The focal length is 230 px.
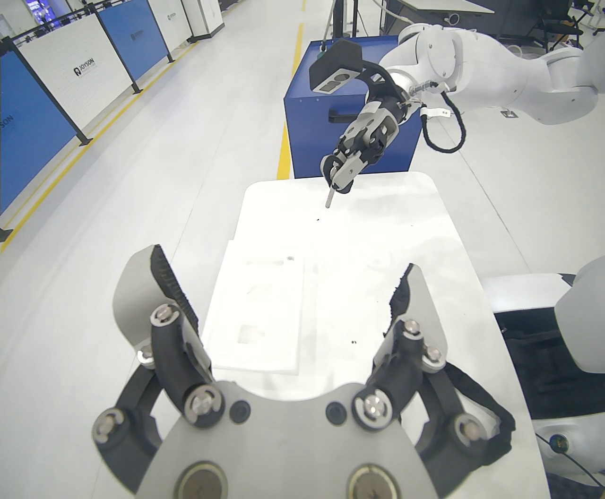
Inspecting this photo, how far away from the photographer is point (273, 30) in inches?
170.93

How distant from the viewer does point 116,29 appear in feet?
9.361

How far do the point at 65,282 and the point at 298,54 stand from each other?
4064mm

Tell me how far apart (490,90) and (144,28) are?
532.1cm

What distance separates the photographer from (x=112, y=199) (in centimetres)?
187.1

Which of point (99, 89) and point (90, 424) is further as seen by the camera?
point (99, 89)

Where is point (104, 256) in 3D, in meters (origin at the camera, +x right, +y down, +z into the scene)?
(-1.276, 0.015, 1.507)

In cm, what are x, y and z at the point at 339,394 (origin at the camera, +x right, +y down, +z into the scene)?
(1.4, 3.9, 6.1)

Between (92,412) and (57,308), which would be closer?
(92,412)

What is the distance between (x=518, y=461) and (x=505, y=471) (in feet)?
0.087

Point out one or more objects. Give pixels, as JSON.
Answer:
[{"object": "key", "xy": [330, 196]}]

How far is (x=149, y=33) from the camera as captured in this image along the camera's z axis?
348.3 cm

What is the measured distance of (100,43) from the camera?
2.670 m

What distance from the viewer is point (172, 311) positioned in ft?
0.284

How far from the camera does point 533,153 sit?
157.7 centimetres

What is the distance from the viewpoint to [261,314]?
1.574ft

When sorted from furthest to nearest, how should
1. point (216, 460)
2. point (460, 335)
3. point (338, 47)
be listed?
point (460, 335)
point (338, 47)
point (216, 460)

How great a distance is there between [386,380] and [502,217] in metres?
1.792
